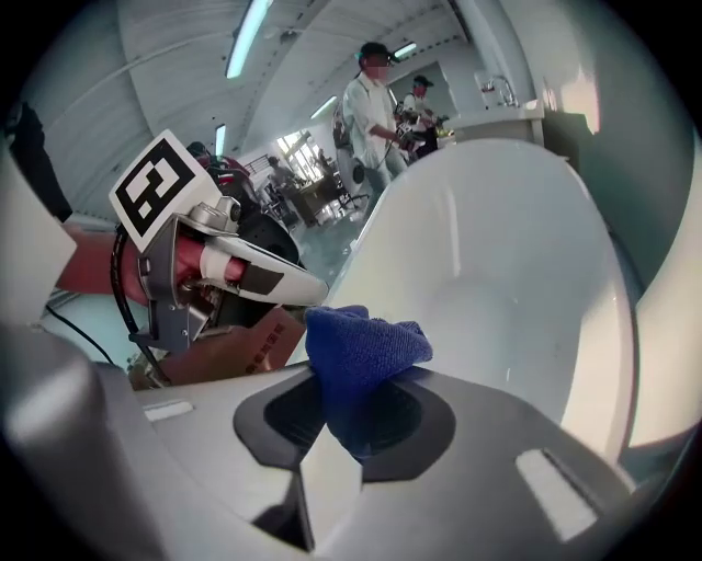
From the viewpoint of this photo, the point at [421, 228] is 70.6 centimetres away.
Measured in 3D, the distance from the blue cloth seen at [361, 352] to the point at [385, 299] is 50.8 centimetres.
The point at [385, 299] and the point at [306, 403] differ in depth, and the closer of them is the point at [306, 403].
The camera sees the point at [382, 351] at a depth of 8.0 centimetres.
